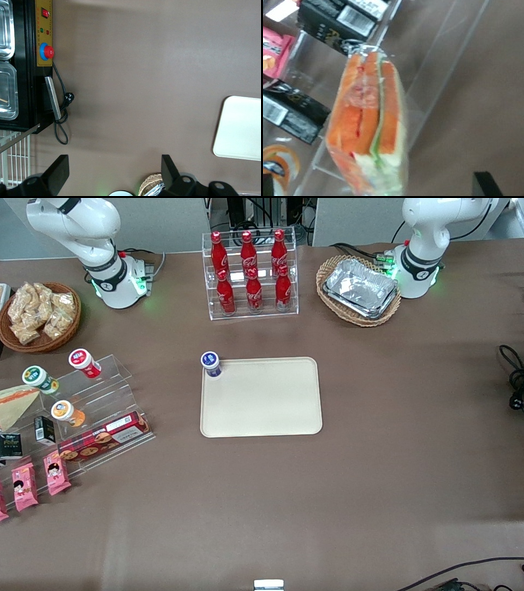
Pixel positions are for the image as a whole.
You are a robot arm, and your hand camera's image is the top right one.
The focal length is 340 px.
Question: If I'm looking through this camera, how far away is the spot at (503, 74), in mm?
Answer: Approximately 471 mm

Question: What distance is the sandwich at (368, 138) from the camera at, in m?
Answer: Approximately 0.230 m

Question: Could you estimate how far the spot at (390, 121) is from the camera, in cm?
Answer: Approximately 23.5 cm

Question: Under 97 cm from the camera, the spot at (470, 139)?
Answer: Yes

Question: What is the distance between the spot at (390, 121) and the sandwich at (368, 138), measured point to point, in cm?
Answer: Approximately 1.9 cm

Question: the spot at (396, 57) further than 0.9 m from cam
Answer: No

